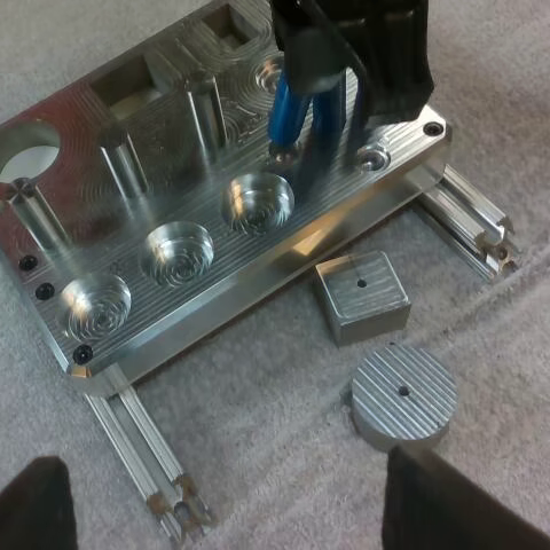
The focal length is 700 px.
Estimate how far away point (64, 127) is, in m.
0.430
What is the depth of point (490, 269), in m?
0.394
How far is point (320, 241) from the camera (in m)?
0.381
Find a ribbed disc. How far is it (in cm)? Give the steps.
Pixel: (403, 390)
Endpoints: (353, 399), (456, 394)
Span in pixels = √((456 - 353)² + (399 - 394)²) = 103 px
Actual span ≈ 4.9 cm
Depth = focal length · actual span / span in pixels = 700 · 4.9 / 103 = 33.3 cm
